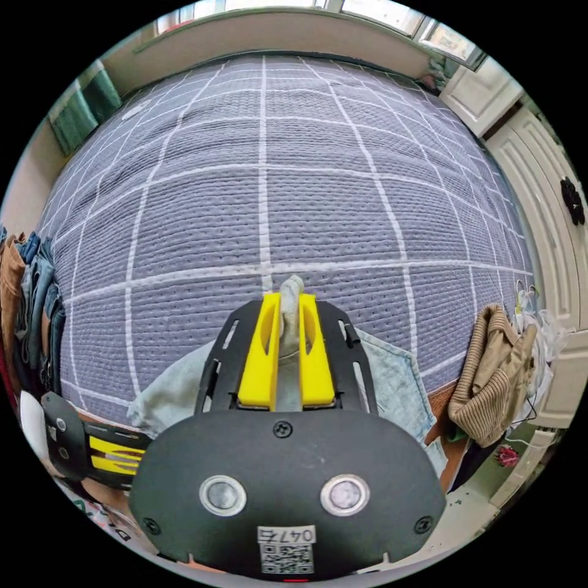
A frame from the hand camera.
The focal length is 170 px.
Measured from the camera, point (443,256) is 0.188 meters away.
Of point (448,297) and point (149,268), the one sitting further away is point (448,297).
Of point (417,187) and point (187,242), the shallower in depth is point (187,242).
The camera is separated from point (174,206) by 0.155 meters.
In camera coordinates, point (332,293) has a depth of 0.167 meters.
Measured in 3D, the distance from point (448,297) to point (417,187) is 0.179 meters.
